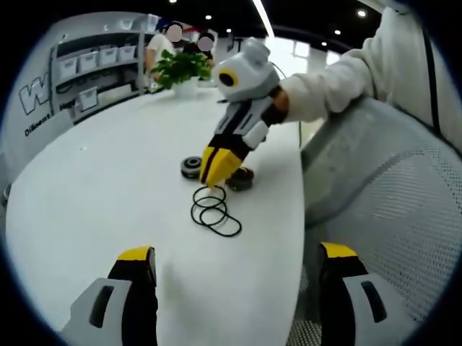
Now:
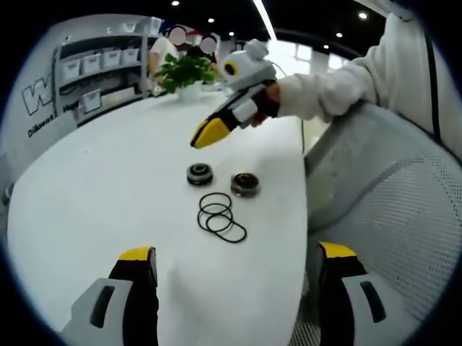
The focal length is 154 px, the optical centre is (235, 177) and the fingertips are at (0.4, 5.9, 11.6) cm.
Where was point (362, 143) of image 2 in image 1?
[359, 137]
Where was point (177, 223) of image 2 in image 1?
[172, 218]
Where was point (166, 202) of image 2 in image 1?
[160, 196]
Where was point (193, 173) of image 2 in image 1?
[187, 166]
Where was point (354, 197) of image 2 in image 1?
[353, 190]
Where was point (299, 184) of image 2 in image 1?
[295, 179]
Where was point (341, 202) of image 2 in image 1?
[339, 196]
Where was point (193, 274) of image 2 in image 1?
[188, 270]
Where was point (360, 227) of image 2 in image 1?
[360, 220]
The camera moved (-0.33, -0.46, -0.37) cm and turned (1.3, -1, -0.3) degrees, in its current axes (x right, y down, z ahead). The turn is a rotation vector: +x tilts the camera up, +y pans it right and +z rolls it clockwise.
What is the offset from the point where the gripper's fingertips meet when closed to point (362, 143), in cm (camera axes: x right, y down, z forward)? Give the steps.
In image 1: (359, 137)
Lens distortion: too large to triangulate
Depth ~ 19.1 cm
Right of the camera ~ 21.7 cm
Down from the camera ~ -5.8 cm
Offset = (right, down, depth) - fingertips = (21.7, -5.8, 19.1) - (0.4, 5.9, 11.6) = (21.3, -11.7, 7.5) cm
Is that point where the fingertips would close? no
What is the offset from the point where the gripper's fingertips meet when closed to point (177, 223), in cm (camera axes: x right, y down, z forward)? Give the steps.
In image 1: (172, 218)
Lens distortion: small
Corrected for the turn = (172, 218) rotated by (-1.3, 1, 0.3) degrees = (175, 221)
Shift in x = 175 - 177 = -2 px, too small to triangulate
Depth ~ 17.6 cm
Right of the camera ~ -7.1 cm
Down from the camera ~ 5.7 cm
Offset = (right, down, depth) - fingertips = (-7.1, 5.7, 17.6) - (0.4, 5.9, 11.6) = (-7.5, -0.2, 6.0) cm
Is that point where the fingertips would close? no
